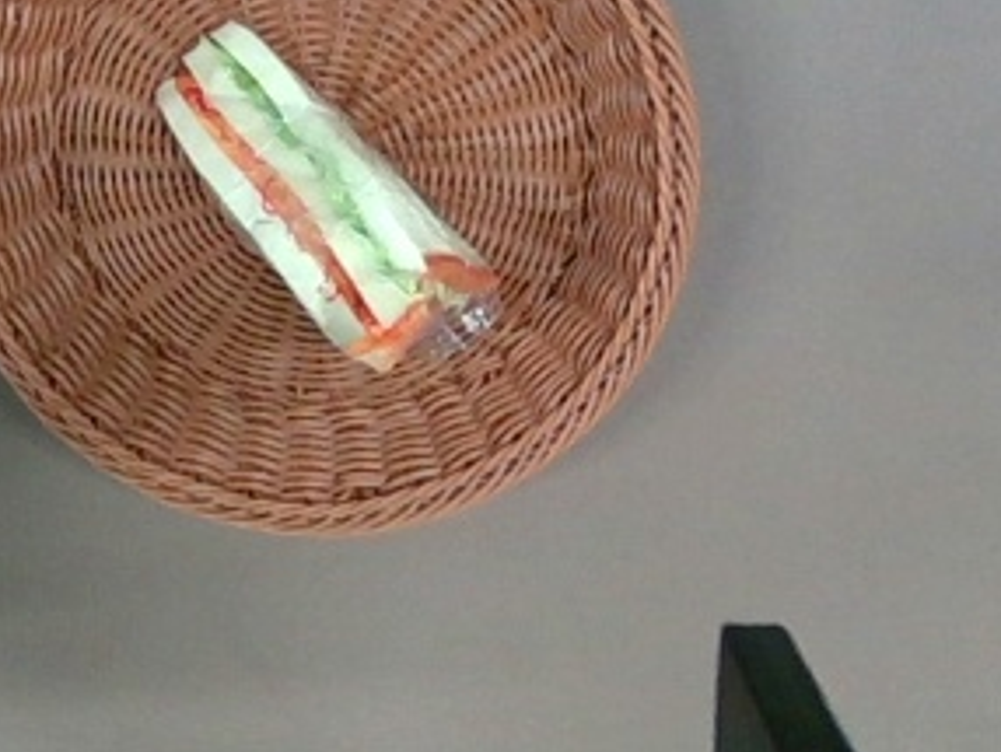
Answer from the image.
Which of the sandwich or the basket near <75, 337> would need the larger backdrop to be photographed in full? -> The basket.
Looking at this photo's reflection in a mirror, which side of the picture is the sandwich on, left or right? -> Right.
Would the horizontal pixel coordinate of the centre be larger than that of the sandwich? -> Yes.
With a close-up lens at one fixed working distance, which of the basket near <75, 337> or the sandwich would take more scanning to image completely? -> The basket.
